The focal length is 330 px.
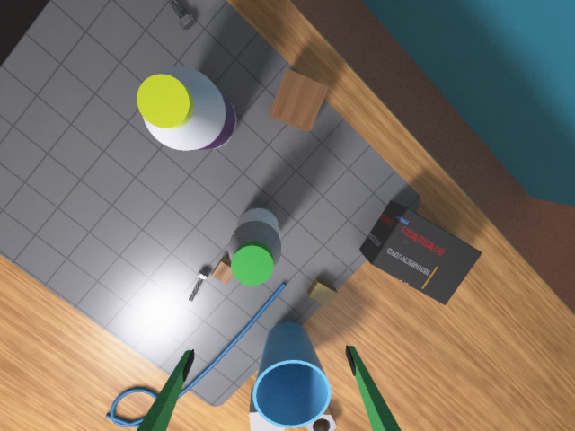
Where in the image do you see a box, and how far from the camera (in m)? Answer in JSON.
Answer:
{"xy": [419, 252], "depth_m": 0.318}

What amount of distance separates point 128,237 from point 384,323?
0.985 feet

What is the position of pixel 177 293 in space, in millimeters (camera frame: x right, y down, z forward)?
(-121, 86, 364)

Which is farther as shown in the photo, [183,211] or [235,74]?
[183,211]

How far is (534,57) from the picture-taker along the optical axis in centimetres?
59.1

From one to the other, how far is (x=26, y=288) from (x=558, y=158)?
101.4 centimetres

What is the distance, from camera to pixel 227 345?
0.38m

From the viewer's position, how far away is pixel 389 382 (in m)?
0.40

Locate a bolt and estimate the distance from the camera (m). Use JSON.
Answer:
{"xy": [201, 277], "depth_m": 0.349}

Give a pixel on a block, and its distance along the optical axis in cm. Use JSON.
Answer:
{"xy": [223, 270], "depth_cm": 34.2}

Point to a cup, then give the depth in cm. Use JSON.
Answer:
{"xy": [292, 382], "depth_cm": 35.3}

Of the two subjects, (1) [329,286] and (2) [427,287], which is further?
(1) [329,286]

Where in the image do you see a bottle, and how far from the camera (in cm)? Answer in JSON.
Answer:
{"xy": [255, 245], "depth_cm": 23.2}

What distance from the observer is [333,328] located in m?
0.38

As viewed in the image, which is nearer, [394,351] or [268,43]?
[268,43]

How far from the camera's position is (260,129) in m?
0.33

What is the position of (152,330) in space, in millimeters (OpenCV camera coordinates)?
(-152, 130, 372)

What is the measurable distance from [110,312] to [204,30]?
12.21 inches

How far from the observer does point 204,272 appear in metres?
0.36

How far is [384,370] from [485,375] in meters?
0.13

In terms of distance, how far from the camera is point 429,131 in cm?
95.3

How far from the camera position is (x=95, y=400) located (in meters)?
0.39
